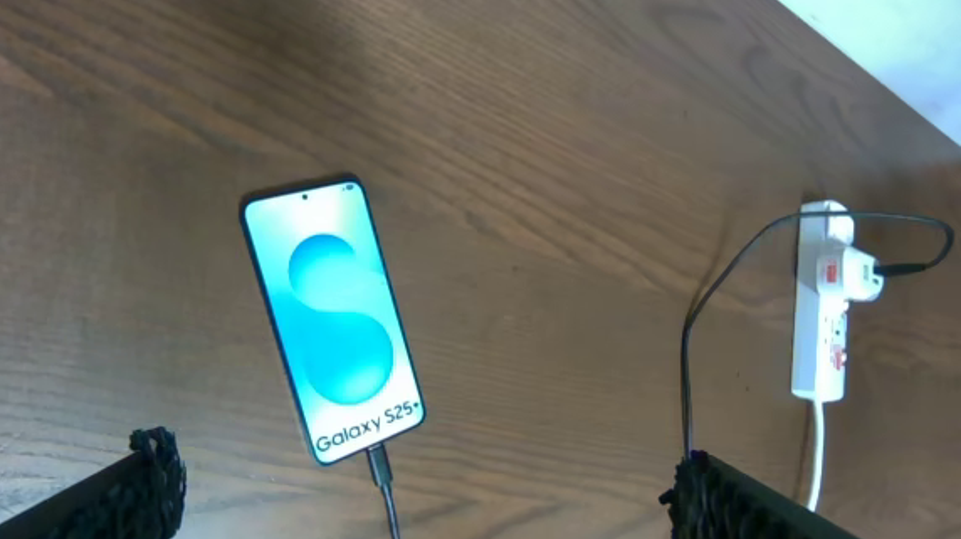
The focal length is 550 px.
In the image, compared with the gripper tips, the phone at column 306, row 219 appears higher.
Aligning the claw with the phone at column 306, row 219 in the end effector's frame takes 69 mm left and 27 mm down.
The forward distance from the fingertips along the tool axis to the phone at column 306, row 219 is 227 mm.
